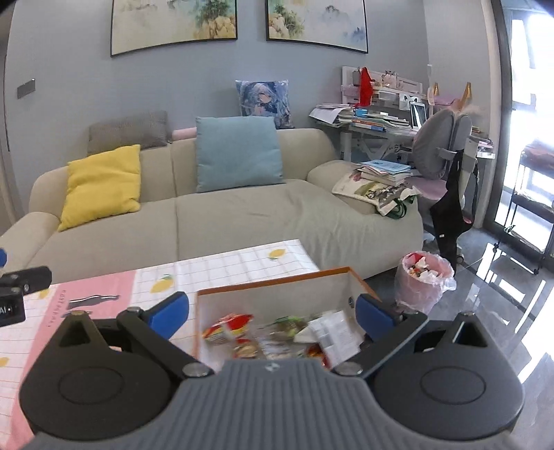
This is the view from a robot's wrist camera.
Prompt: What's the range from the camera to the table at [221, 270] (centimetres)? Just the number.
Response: 69

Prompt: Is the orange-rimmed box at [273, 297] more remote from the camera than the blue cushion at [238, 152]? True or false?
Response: False

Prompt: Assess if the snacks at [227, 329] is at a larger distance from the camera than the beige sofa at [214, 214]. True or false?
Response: False

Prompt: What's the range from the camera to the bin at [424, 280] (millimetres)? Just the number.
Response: 875

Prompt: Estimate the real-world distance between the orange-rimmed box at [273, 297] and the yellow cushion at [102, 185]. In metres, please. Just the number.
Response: 1.05

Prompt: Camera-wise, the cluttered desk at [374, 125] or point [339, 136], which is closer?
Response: cluttered desk at [374, 125]

